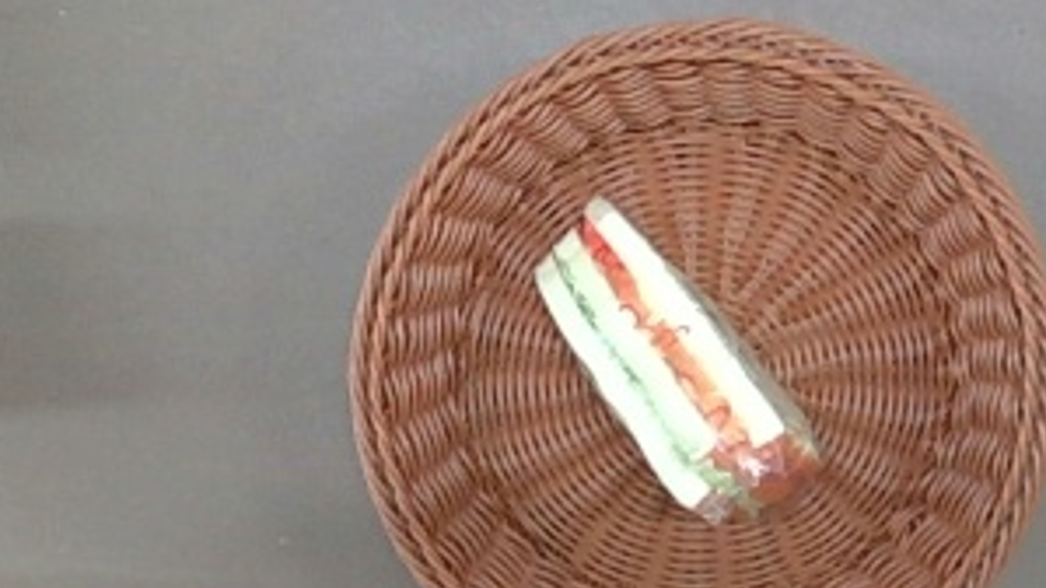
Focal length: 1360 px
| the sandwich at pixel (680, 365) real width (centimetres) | 5.3 |
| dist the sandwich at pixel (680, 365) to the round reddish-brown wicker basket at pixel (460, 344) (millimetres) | 131 |
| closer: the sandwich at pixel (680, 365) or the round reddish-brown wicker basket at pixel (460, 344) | sandwich |
